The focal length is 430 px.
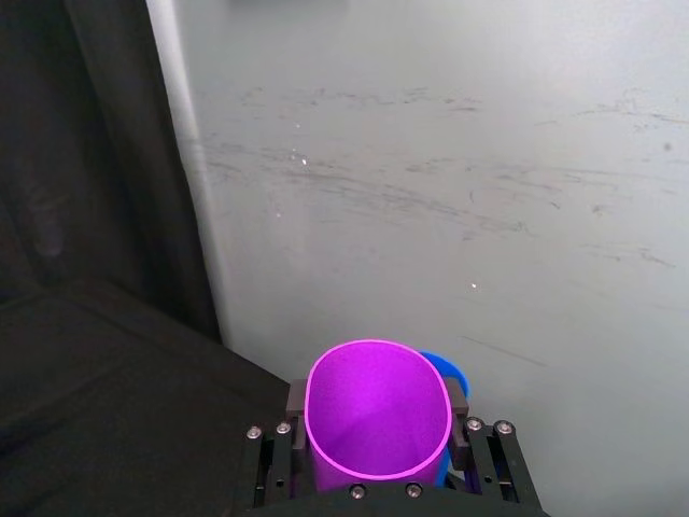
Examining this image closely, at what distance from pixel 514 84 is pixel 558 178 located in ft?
0.379

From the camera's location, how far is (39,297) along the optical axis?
70.6cm

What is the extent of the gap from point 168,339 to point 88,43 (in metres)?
0.517

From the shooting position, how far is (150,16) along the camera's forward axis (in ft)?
2.578

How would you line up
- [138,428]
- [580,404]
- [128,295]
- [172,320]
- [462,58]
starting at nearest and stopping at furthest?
[138,428] < [462,58] < [580,404] < [172,320] < [128,295]

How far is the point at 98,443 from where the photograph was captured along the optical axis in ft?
1.384

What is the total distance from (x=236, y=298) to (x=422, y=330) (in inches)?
21.40

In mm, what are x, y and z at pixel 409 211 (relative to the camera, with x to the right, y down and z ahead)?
(96, -69, 621)

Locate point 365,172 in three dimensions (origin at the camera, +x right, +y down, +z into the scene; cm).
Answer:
(3.3, -13.2, 64.9)

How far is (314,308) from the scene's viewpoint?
2.820 ft

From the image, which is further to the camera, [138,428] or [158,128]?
[158,128]

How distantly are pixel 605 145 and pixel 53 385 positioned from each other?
678 mm

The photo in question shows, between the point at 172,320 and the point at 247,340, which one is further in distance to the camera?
the point at 247,340

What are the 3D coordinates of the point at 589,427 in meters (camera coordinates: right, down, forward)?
(0.326, 0.223, 0.557)

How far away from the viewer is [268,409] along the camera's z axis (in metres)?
0.455

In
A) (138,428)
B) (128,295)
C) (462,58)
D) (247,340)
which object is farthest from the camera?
(247,340)

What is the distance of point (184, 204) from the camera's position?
90.2 centimetres

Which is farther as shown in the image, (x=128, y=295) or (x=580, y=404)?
(x=128, y=295)

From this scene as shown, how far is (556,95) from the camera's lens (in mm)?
445

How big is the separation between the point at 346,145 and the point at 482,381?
41.9cm

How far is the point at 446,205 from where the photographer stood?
57.8cm

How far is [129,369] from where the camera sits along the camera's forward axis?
525mm

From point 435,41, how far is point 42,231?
0.695 metres
